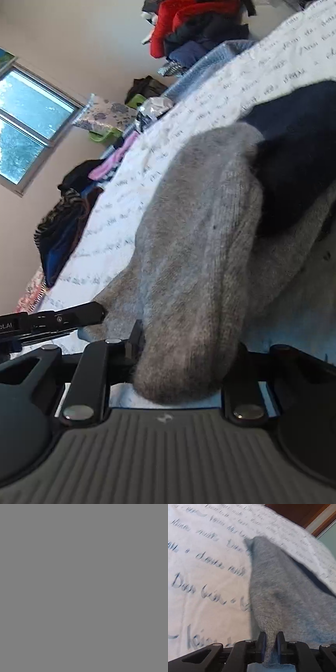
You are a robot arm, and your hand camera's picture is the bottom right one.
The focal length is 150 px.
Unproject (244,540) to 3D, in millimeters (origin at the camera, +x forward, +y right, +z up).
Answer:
(336, -18, 110)

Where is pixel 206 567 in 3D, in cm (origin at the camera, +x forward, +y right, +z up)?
(22.6, -7.1, 3.2)

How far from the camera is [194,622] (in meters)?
0.164

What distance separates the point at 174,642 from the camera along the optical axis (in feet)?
0.439

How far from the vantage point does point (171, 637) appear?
136 millimetres

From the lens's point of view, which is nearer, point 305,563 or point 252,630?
point 252,630

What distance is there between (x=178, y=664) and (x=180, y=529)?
0.252 m

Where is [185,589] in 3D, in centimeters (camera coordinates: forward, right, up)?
(18.3, -8.8, -0.1)

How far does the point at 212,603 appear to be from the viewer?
193 millimetres

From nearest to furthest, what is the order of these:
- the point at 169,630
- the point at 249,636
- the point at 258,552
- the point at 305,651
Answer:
the point at 305,651
the point at 169,630
the point at 249,636
the point at 258,552

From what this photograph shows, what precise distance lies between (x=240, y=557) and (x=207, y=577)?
0.314 ft

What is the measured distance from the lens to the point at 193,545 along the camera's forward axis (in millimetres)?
236

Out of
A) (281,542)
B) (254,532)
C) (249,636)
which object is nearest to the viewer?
(249,636)

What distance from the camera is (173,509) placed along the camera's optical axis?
0.262 metres

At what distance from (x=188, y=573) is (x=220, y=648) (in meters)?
0.143

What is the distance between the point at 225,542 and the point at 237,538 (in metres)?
0.046

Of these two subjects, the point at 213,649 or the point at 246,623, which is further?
the point at 246,623

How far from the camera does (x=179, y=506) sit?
0.283 m

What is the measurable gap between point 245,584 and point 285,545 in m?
0.275

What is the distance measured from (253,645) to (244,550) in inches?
9.42

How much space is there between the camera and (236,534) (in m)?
0.335

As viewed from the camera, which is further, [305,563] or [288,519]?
[288,519]

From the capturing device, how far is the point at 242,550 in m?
0.305
